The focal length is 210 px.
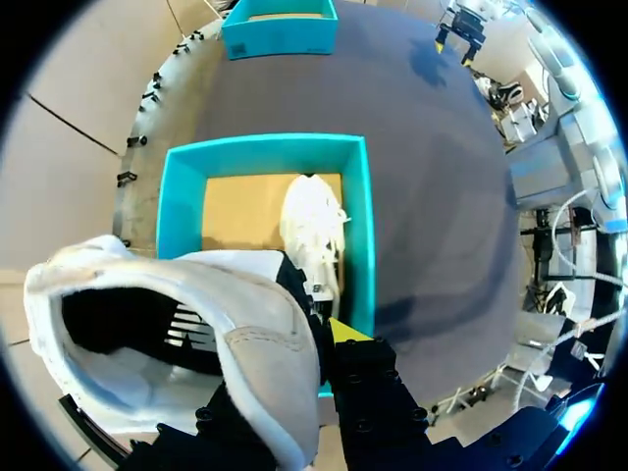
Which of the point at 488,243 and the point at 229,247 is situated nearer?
the point at 229,247

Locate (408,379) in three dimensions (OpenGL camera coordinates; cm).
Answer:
(23.8, -34.3, -38.8)

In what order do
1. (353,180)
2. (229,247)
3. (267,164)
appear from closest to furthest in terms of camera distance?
(353,180), (267,164), (229,247)

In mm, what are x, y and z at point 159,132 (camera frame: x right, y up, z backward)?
(-1190, 836, -1123)

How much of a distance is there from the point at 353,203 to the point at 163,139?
1598 mm

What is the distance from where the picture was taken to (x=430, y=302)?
40.1cm

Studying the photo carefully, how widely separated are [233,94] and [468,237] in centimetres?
69.7

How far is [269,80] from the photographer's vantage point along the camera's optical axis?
16.10 inches

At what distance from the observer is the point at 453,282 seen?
408mm

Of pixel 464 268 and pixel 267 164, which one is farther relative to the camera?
pixel 464 268

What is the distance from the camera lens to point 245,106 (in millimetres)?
401

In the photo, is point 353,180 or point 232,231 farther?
point 232,231

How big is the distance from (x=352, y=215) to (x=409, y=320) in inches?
10.66

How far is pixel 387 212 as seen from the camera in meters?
0.41

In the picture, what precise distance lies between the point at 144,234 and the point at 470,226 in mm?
1698

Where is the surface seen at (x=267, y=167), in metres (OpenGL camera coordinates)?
(-0.082, 0.133, -0.356)

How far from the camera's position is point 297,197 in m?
0.32

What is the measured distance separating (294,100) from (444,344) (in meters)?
0.70

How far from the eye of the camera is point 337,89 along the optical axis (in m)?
0.42

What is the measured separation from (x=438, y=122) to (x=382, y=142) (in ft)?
0.73

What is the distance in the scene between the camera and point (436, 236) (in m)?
0.41

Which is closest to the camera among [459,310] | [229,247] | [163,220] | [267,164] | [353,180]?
[163,220]

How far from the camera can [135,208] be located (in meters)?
1.09
